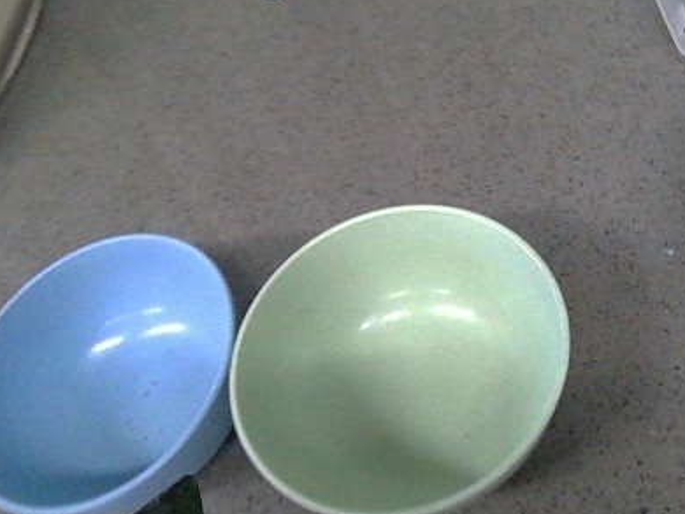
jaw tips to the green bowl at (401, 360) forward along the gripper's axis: 20 cm
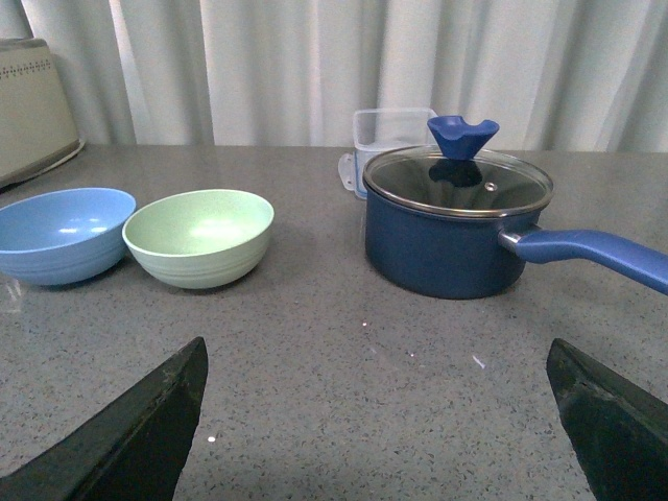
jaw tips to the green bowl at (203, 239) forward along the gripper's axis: 30 cm
